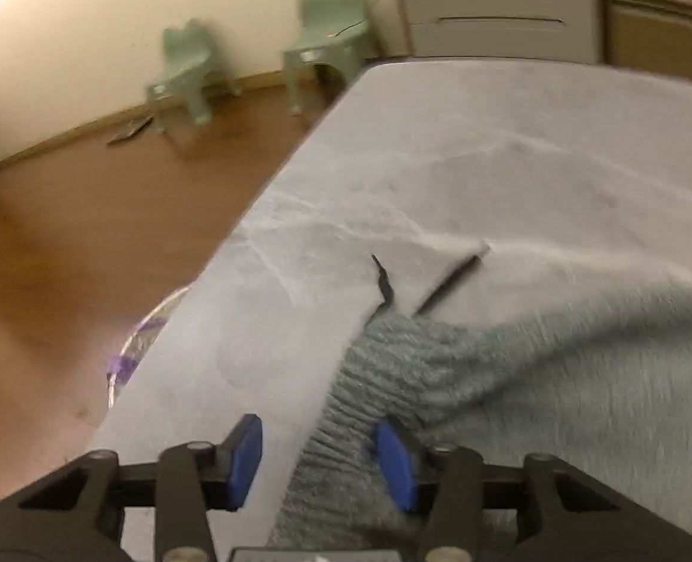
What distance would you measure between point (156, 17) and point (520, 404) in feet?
7.977

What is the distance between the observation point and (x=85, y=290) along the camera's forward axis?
1.198 metres

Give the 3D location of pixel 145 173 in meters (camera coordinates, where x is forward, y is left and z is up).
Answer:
(1.648, 0.796, 0.451)

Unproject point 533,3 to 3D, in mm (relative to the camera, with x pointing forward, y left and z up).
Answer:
(1073, -566, 847)

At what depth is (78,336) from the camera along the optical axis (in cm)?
106.1

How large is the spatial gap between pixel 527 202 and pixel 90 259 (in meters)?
1.392

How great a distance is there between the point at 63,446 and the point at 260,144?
118.2cm

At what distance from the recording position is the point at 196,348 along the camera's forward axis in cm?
26.2

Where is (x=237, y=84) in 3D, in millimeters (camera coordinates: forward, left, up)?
(2069, 528, 1005)

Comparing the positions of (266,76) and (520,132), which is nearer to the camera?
(520,132)

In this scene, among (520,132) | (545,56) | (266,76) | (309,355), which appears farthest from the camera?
(266,76)

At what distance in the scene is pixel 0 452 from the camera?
0.826 meters

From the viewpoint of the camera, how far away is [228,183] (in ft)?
4.604

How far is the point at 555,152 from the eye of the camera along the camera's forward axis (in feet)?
1.162

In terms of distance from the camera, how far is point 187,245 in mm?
1217

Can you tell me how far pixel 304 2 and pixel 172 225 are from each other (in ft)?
3.391

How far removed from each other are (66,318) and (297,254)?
113.6cm

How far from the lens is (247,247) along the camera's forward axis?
32.3cm

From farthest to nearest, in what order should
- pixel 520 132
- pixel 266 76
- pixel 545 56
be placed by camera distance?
pixel 266 76 → pixel 545 56 → pixel 520 132

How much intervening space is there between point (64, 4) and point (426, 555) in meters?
2.979

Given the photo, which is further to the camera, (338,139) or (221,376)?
(338,139)

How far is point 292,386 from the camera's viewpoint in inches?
9.06

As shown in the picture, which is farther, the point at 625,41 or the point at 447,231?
the point at 625,41
